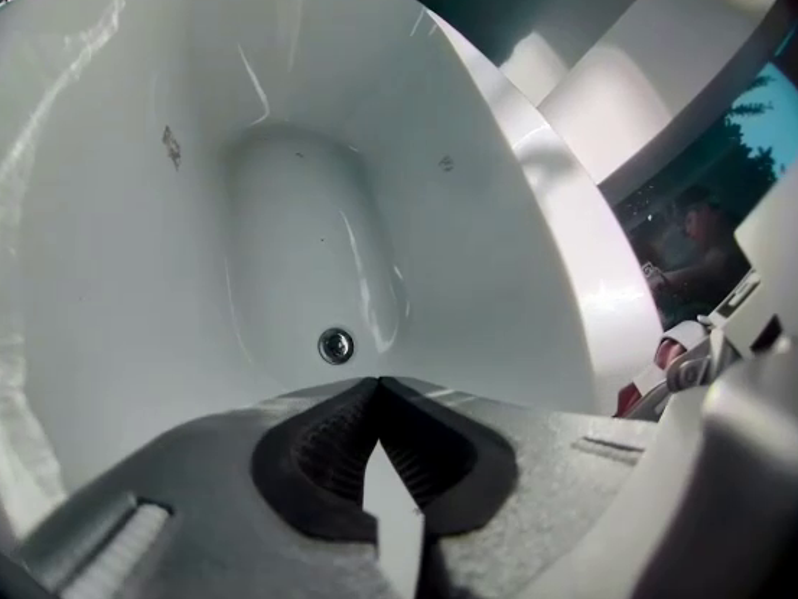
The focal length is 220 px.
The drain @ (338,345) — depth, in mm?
The camera is 398 millimeters from the drain @ (338,345).
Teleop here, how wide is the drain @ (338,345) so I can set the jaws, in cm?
About 6.8 centimeters, judging by the image.
